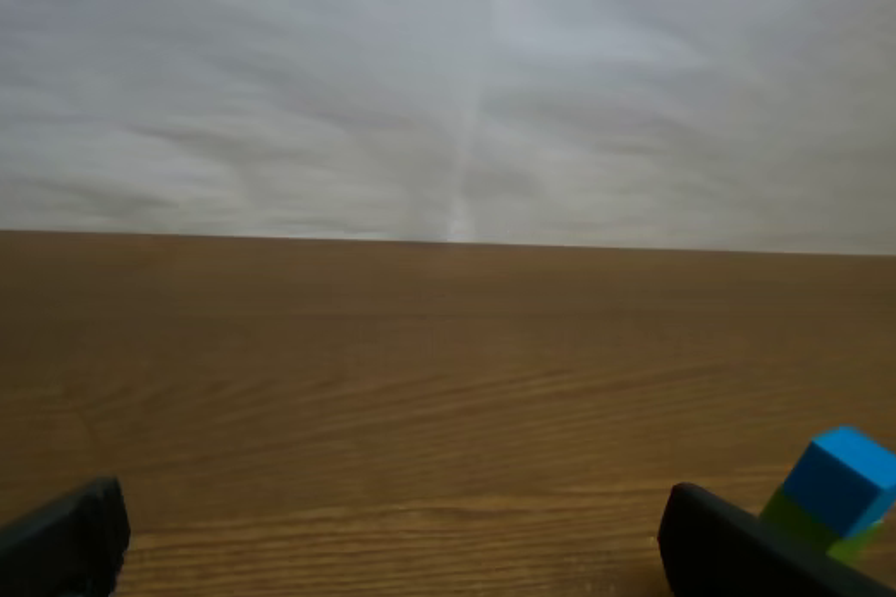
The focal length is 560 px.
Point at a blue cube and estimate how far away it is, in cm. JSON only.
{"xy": [848, 480], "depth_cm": 22.7}
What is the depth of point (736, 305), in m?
0.64
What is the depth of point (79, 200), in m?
0.57
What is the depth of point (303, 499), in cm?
32.0
